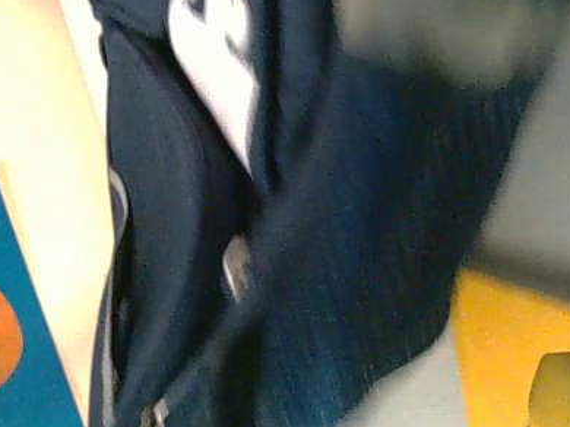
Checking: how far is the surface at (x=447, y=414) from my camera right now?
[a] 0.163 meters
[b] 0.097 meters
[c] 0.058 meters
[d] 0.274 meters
[d]
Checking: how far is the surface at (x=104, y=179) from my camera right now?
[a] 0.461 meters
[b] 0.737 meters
[b]
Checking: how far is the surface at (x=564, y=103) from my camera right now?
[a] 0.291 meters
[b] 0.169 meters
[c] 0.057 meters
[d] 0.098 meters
[b]
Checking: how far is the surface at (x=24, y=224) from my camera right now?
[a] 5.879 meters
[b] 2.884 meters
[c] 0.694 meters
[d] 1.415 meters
[c]
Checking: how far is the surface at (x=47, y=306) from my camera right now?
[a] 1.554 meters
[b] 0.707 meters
[b]
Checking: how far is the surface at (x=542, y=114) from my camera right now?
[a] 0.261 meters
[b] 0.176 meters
[b]
